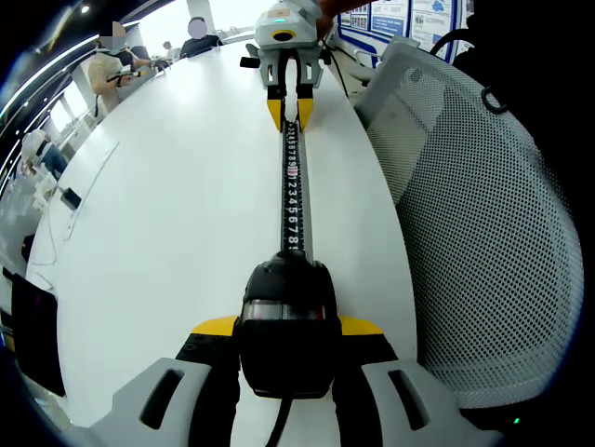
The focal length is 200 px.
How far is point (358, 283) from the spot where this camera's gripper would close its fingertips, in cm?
7.3

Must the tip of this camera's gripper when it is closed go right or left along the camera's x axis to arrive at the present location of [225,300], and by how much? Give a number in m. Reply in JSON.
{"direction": "left", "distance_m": 0.064}

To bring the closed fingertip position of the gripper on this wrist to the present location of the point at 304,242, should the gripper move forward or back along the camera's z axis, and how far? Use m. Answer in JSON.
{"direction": "forward", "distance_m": 0.061}

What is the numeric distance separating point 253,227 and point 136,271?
15.8 centimetres

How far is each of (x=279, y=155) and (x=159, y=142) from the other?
0.267 metres

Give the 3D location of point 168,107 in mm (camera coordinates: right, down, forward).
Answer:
(-350, -333, 398)

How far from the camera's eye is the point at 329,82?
37.0cm

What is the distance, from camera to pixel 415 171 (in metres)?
0.211

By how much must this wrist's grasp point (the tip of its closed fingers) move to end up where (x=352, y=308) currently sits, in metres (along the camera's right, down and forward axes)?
(0.048, 0.013, 0.038)

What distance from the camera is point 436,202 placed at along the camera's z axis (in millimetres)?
179

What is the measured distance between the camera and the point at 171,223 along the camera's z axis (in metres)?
0.204

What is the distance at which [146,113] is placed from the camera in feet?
1.382

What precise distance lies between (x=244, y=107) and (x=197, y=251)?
29.1 centimetres

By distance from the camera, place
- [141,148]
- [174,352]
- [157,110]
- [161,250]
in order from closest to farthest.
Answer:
[174,352]
[161,250]
[141,148]
[157,110]

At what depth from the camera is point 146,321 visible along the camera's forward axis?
14.8 cm

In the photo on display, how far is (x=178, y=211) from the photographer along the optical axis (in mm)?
212

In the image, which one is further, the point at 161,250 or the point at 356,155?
the point at 356,155

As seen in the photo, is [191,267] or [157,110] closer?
[191,267]

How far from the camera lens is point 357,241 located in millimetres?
183

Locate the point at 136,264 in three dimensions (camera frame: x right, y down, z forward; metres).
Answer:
(-0.191, 0.046, 0.180)

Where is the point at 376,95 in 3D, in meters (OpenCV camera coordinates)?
(0.141, -0.220, 0.258)

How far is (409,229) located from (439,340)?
0.136 metres

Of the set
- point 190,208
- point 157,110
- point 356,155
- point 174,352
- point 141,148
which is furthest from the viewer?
point 157,110

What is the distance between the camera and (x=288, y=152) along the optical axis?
235 mm

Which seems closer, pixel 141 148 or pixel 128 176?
pixel 128 176

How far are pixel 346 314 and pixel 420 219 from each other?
14.2 cm

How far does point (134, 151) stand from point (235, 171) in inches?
11.96
